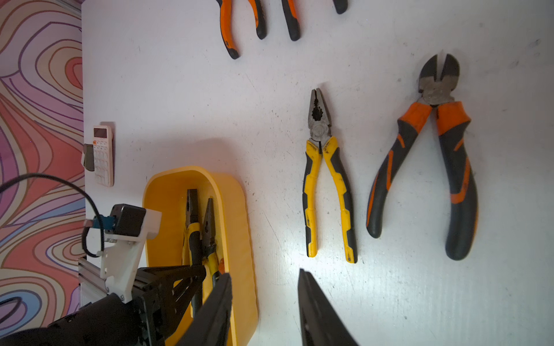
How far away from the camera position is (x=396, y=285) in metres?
0.192

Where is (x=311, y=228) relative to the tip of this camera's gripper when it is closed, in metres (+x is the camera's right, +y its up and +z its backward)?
(0.046, -0.008, -0.122)

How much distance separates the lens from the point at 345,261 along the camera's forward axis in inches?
8.47

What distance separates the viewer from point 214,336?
6.4 centimetres

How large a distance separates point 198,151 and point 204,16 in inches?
8.11

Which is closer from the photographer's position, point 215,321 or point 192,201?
point 215,321

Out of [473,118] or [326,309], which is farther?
[473,118]

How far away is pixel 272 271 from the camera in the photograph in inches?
10.25

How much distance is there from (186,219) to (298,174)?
0.663 feet

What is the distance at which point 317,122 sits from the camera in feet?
0.697

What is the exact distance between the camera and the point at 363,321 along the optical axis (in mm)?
207

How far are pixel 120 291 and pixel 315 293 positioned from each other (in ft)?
0.749

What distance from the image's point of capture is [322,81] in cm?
22.5

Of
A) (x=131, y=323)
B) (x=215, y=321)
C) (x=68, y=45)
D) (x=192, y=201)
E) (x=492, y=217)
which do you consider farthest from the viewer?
(x=68, y=45)

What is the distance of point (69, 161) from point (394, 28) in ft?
2.673

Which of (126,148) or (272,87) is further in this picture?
(126,148)

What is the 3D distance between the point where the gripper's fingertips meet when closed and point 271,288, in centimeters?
19.1

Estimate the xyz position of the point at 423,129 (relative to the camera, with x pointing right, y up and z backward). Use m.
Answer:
(0.144, 0.037, -0.180)

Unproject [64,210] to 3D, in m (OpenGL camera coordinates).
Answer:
(-0.596, -0.103, -0.563)

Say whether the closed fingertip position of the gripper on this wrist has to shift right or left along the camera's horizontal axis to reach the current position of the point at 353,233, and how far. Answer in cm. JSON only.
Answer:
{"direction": "right", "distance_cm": 8.6}

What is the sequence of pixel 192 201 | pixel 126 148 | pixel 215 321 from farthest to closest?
pixel 126 148, pixel 192 201, pixel 215 321

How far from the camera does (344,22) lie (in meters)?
0.213

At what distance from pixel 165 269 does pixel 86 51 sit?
0.655 metres

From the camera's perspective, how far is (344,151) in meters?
0.214

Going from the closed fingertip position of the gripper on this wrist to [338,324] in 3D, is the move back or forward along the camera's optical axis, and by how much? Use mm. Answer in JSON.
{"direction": "back", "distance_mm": 32}

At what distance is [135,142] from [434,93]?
506 millimetres

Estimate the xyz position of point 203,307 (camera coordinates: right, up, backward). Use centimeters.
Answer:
(-2.4, -4.6, -7.1)
